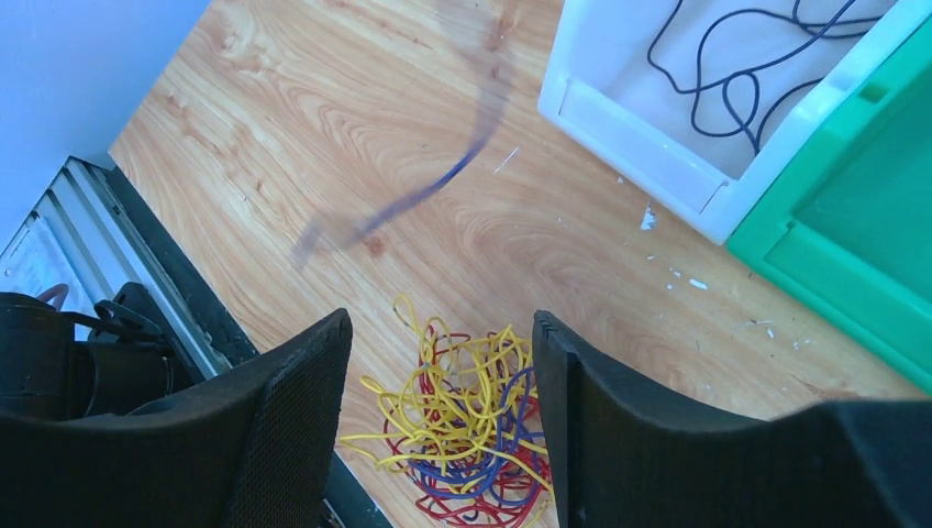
Is a rightward sweep from the image centre the one that risks meeting the white bin at (610, 101)?
Answer: yes
Starting from the middle of the photo, should the arm slide right or left to touch the white bin at (610, 101)?
Answer: right
Which way should the green plastic bin at (872, 226) slide to reach the nearer side edge of the photo, left or right?
Answer: right
